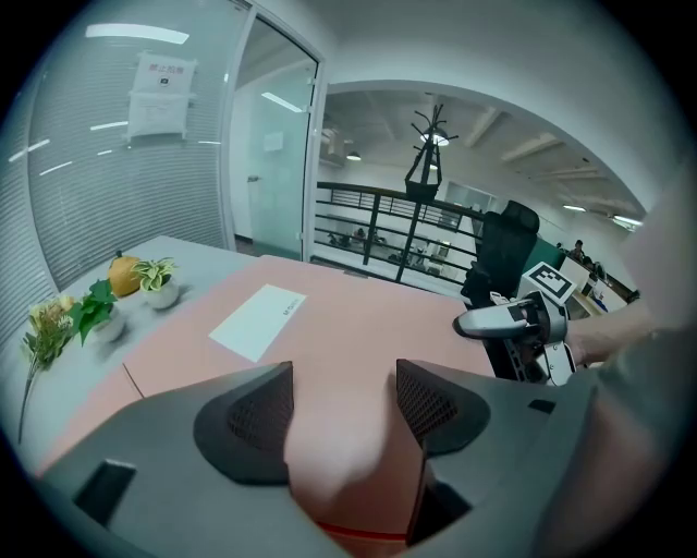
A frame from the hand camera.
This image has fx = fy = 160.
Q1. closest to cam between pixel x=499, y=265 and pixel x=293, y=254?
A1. pixel x=499, y=265

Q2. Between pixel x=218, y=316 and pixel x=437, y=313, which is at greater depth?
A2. pixel x=437, y=313

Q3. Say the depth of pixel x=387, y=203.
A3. roughly 183.2 cm

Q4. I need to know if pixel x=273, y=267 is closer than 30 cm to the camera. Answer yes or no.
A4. yes

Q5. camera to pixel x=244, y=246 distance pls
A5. roughly 225.2 cm

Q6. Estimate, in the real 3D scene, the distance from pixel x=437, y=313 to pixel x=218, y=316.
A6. roughly 22.0 cm

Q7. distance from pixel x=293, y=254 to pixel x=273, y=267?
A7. roughly 193.6 cm

